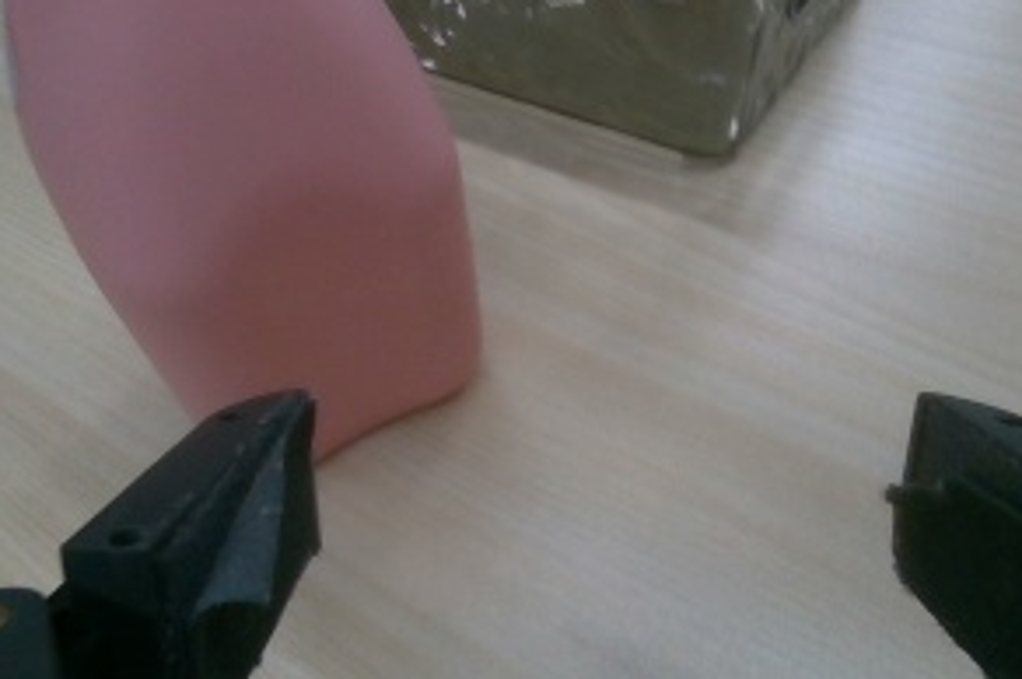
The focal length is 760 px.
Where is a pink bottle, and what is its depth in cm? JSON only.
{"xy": [232, 124], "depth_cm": 11.5}
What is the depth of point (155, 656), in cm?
6.4
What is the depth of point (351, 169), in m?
0.127
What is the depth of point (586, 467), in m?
0.170
